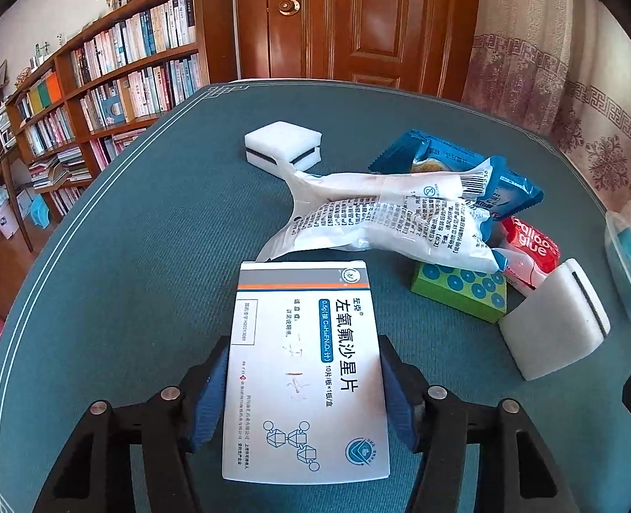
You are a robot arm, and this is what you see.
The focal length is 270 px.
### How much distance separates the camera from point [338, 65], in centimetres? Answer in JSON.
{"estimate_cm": 77.6}

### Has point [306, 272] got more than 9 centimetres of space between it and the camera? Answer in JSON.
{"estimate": true}

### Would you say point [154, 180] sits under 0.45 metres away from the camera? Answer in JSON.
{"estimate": true}

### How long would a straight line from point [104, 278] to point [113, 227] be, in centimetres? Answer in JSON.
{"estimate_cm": 5.5}

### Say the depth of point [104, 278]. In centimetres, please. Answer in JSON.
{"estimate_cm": 14.6}

